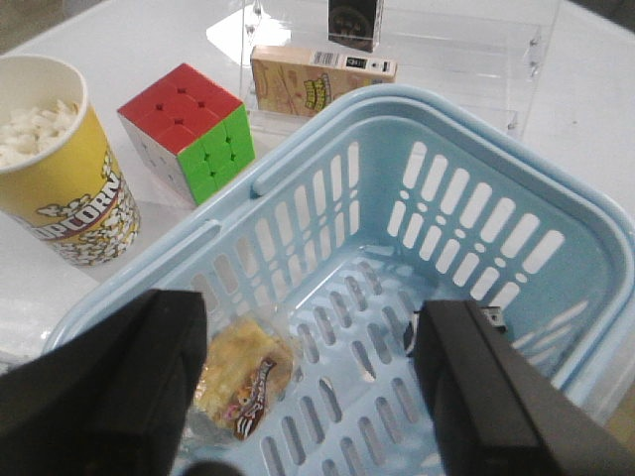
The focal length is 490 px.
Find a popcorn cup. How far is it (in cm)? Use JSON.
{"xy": [60, 169], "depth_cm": 36.1}
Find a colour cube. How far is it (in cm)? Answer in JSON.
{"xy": [193, 130], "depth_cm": 46.3}
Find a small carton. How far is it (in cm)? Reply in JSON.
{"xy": [317, 80], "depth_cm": 53.0}
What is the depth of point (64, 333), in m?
0.26
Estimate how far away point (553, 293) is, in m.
0.34
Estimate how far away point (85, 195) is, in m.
0.40
